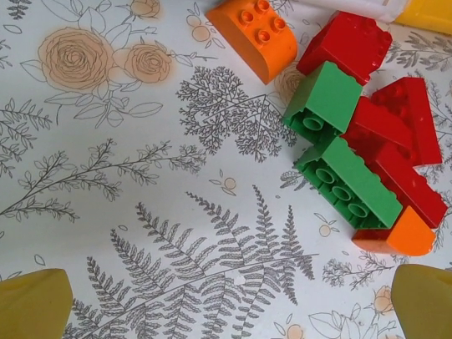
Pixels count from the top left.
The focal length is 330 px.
**For the long green brick at (352, 183), what's the left/right correction for the gripper, in centimeters? Round it.**
7 centimeters right

**For the orange brick at (256, 24), what's the left/right correction for the gripper, in centimeters? Round it.**
2 centimeters right

**How much reach is still needed along the approach axis to get level with the long green brick at (352, 183), in centimeters? Round it.**
~10 centimeters

